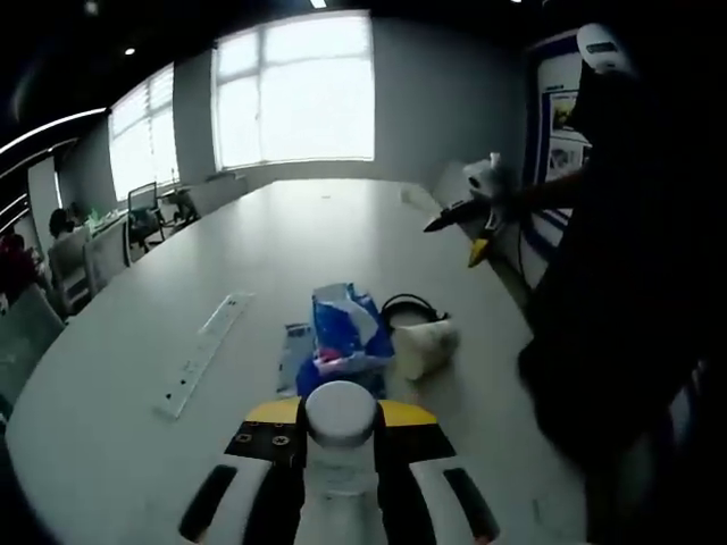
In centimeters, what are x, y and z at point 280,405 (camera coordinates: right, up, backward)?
(-3.4, -5.3, -9.5)

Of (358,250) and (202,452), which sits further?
(358,250)

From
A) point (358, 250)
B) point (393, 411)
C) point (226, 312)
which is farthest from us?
point (358, 250)

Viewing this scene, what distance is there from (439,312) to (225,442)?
0.404 meters

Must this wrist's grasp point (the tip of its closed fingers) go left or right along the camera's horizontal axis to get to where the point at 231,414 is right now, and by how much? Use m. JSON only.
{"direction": "left", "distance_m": 0.169}

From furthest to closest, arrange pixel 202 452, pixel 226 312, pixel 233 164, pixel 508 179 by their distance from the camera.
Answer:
1. pixel 233 164
2. pixel 226 312
3. pixel 508 179
4. pixel 202 452

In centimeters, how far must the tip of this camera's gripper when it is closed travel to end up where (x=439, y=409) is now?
21.5

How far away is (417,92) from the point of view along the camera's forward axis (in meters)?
1.497

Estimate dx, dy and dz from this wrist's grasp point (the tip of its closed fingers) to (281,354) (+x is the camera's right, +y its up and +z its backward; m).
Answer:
(-0.114, -0.055, -0.234)

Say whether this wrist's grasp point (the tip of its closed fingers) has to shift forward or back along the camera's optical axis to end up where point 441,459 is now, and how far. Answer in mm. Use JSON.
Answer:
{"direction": "back", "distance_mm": 66}

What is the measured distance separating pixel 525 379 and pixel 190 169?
335.6cm

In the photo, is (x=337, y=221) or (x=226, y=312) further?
(x=337, y=221)

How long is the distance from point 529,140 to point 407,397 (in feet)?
7.436

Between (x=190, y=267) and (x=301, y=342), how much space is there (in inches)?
19.81

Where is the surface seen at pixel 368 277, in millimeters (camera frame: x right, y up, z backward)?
(28, 21, -522)

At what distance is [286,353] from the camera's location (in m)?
0.360

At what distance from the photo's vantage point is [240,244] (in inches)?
27.81

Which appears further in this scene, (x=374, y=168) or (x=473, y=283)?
(x=374, y=168)

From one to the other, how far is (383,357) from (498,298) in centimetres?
32.0

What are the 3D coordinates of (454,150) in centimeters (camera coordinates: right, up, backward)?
(87.1, 120.0, -173.6)

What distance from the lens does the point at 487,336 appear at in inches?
14.41

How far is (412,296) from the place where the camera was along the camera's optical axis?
457 millimetres

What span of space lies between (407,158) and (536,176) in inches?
46.53

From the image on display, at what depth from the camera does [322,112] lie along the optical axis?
1810mm

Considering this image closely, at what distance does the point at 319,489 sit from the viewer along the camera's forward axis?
195mm

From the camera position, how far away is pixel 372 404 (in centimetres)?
9.9

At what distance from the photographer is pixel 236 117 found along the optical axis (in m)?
1.871
